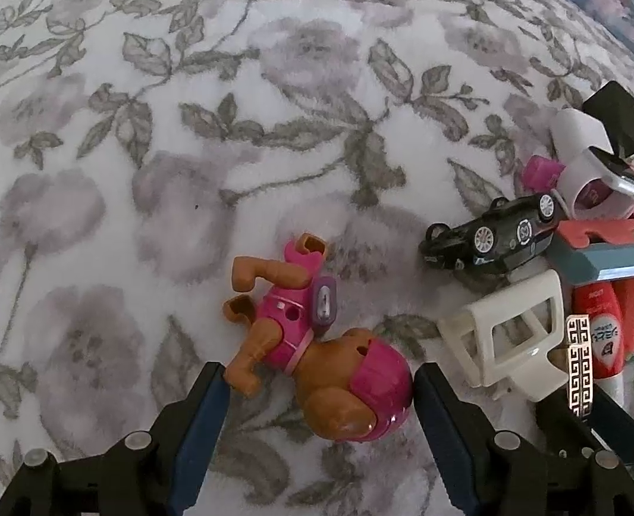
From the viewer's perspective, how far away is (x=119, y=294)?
0.14 metres

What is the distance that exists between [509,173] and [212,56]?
0.18 m

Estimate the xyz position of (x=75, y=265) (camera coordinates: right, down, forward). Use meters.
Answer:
(-0.109, 0.002, 0.139)

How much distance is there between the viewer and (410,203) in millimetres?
168

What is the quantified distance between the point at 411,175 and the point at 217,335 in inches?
4.59

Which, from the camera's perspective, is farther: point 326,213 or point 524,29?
point 524,29

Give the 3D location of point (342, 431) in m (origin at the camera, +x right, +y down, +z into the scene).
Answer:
(0.008, 0.052, 0.102)

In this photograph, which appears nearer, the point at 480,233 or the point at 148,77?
the point at 480,233

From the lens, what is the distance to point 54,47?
0.577ft

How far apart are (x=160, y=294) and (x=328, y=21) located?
7.52 inches

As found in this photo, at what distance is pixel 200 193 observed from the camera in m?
0.16

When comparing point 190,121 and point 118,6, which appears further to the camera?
point 118,6

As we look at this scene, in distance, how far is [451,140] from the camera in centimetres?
18.3

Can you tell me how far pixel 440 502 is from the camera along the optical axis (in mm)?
129

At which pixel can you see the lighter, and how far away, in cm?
[580,367], 14.0 cm

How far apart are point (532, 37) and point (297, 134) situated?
247mm

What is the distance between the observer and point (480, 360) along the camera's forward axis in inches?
4.99

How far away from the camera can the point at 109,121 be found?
162 millimetres
